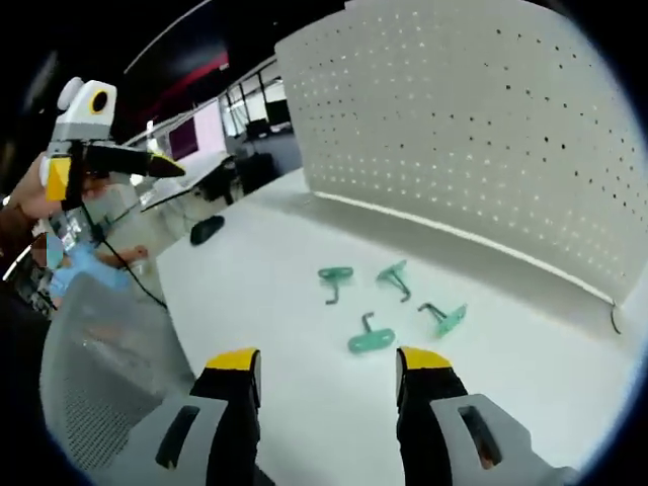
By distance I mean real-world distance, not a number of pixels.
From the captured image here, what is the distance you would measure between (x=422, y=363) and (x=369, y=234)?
26.7 cm

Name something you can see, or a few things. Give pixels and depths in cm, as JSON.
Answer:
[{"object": "plate", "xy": [486, 122], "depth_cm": 16.7}, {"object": "hooks", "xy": [369, 340], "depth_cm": 18.7}]

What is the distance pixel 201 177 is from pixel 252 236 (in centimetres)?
35.0

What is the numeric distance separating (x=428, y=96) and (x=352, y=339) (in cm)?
30.1

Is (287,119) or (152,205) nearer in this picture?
(152,205)

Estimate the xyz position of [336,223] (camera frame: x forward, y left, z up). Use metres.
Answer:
(0.377, -0.015, 0.049)

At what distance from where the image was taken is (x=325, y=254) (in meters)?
0.315

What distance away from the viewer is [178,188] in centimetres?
53.8

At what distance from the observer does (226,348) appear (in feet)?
0.702

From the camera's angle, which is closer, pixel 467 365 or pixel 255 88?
pixel 467 365

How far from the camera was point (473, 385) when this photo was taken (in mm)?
131

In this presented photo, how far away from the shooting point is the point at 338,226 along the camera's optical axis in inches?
14.46

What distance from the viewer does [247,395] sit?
6.3 cm

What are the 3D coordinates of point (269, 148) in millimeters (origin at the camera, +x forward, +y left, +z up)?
(2327, 704, 1243)

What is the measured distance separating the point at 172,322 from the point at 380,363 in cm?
30.2

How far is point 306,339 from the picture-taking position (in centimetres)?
21.2

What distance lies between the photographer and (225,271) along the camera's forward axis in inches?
12.93

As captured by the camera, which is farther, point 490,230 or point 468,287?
point 490,230
